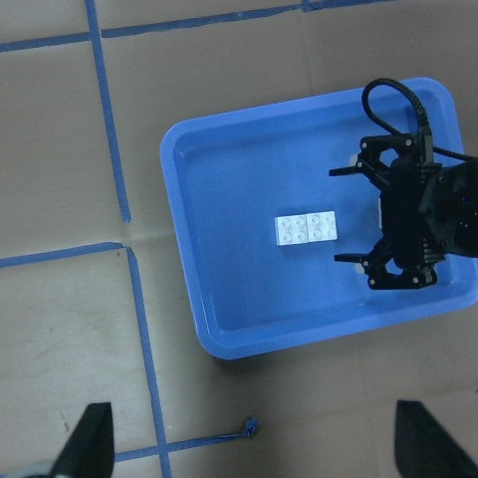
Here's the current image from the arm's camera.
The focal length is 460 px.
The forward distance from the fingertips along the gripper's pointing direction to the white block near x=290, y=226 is 0.357 m.
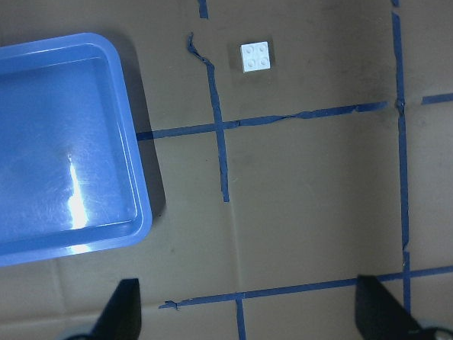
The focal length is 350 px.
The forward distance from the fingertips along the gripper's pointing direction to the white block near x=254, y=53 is 0.282 m.
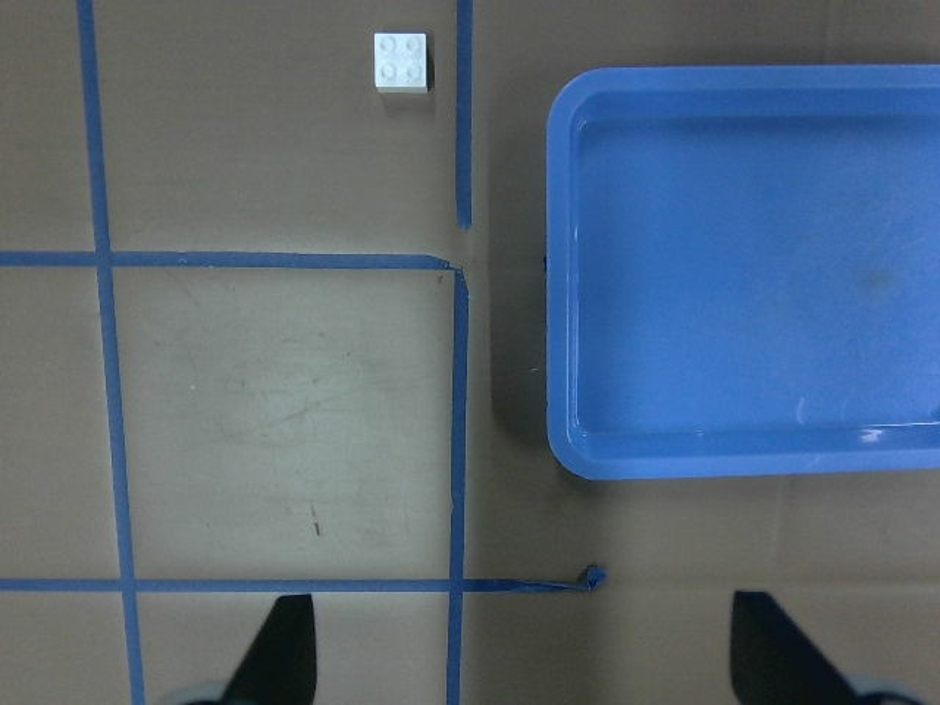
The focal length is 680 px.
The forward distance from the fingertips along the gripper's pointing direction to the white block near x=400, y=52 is 0.294 m.
